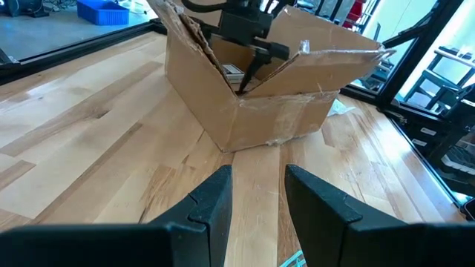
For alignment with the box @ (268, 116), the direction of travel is right.
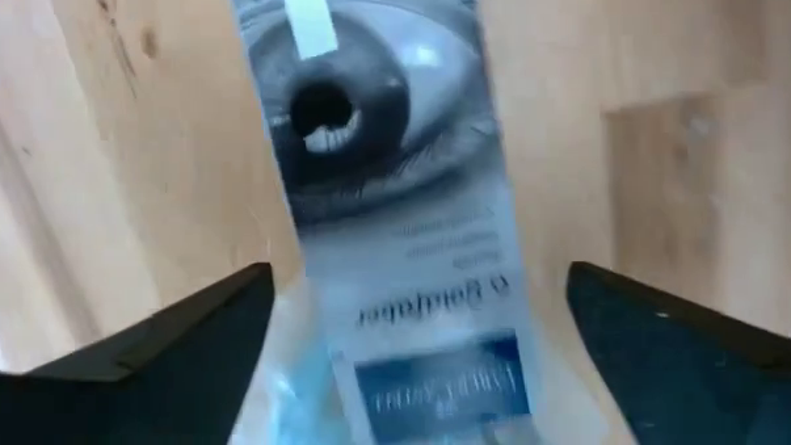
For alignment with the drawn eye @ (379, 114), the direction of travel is left.
